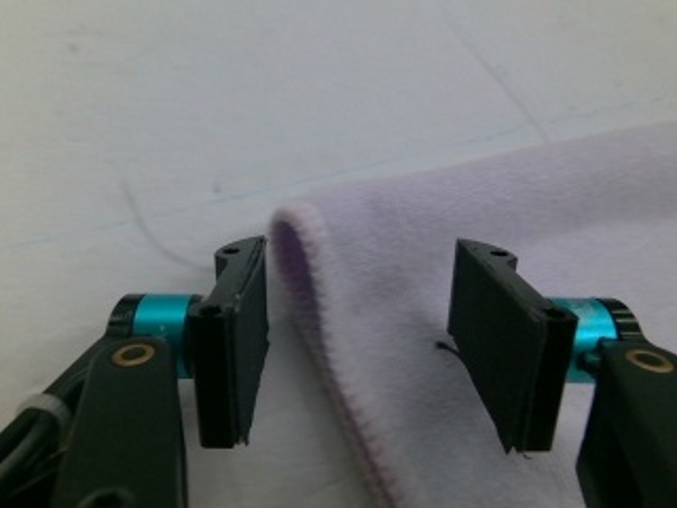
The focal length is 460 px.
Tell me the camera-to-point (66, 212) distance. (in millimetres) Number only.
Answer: 111
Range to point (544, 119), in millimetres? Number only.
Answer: 180
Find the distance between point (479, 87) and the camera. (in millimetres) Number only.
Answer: 181
